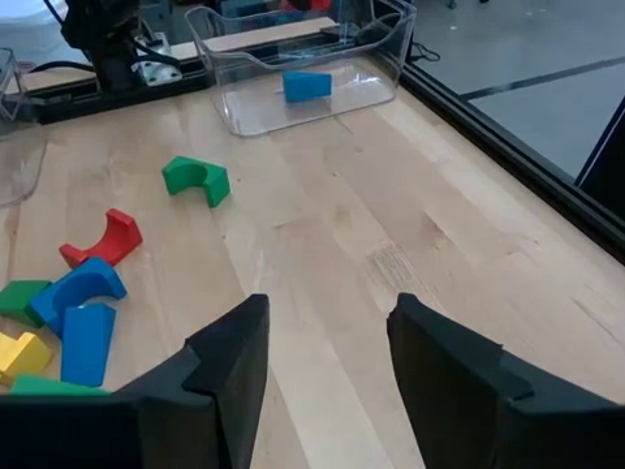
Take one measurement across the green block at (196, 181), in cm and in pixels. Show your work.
Physical size ≈ 6.9 cm
Opposite edges: (163, 172), (230, 190)
Size in pixels = √((230 - 163)² + (190 - 172)²) = 69 px
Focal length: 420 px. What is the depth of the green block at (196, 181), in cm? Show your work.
Depth = focal length · physical size / size in pixels = 420 · 6.9 / 69 = 42.0 cm
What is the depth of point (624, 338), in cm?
30.0
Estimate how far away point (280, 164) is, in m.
0.468
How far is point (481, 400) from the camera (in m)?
0.065
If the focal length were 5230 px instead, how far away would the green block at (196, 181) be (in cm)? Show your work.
Depth = focal length · physical size / size in pixels = 5230 · 6.9 / 69 = 523.0 cm
